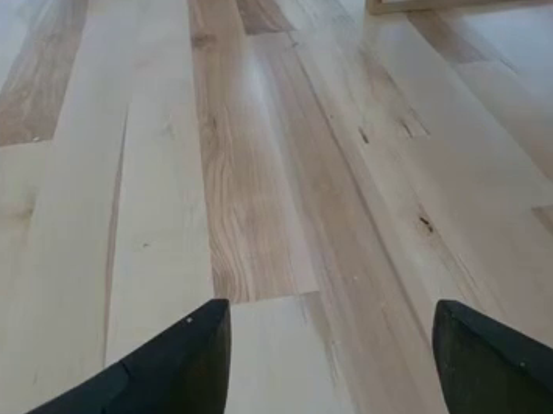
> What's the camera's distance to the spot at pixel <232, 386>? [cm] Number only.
18.1
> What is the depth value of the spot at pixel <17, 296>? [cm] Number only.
21.8
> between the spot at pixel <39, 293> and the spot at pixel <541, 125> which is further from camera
spot at pixel <541, 125>
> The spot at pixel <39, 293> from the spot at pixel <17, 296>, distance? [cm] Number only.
0.9
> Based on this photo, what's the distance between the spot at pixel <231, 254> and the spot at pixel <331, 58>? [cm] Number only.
20.0
